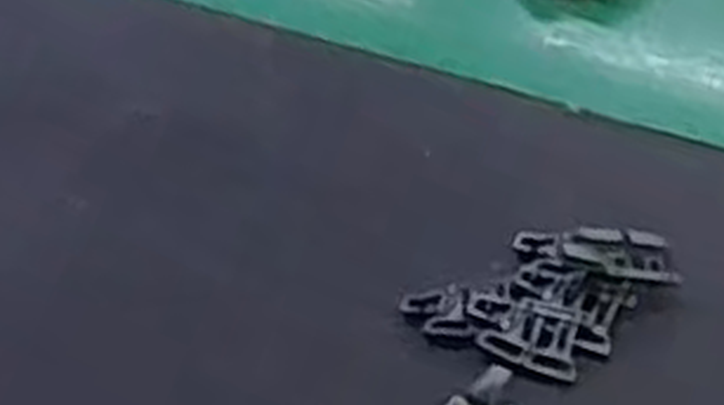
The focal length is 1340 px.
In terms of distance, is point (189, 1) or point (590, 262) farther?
point (189, 1)

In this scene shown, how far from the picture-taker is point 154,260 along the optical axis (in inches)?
21.33

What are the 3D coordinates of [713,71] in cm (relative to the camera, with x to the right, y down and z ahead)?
(15.5, -5.8, 57.9)

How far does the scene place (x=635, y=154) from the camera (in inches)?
21.24

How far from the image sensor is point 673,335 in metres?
0.47

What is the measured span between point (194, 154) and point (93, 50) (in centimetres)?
11.0

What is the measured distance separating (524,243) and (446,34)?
160mm

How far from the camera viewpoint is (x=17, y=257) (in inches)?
22.28

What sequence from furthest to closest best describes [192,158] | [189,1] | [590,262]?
[189,1]
[192,158]
[590,262]

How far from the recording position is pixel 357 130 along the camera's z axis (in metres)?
0.57

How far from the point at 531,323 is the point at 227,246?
13.2 cm

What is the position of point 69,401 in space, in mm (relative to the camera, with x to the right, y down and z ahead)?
(-107, 73, 508)

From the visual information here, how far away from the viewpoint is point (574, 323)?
476mm

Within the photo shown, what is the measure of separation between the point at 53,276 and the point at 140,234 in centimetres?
3.8

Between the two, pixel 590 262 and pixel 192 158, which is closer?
pixel 590 262

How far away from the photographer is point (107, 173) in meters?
0.59

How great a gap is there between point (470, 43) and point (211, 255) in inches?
6.67

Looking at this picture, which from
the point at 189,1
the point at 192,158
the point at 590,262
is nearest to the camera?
the point at 590,262

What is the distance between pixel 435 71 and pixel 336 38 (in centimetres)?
5.7

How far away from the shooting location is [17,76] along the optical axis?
660 millimetres

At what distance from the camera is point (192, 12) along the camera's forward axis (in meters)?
0.66

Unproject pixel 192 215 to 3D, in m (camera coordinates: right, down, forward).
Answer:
(-0.068, 0.005, 0.556)
